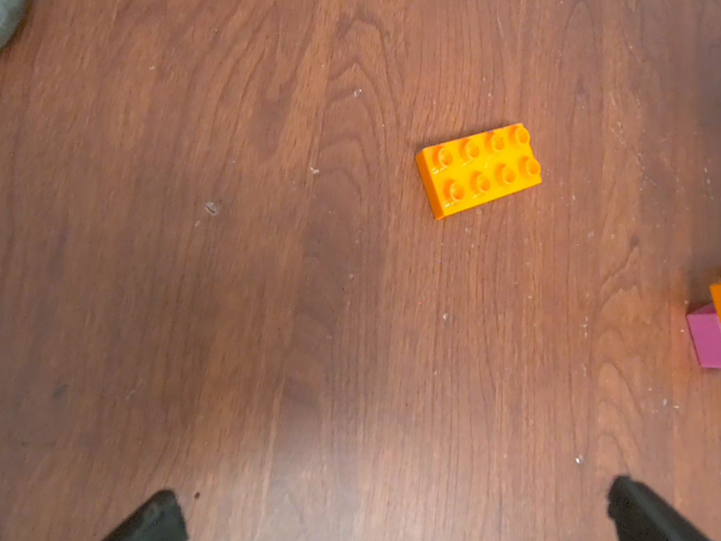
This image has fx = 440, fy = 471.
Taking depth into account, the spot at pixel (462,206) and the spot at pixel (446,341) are 62 millimeters apart.
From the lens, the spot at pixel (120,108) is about 182 millimeters away.
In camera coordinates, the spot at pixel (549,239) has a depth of 238 millimeters.
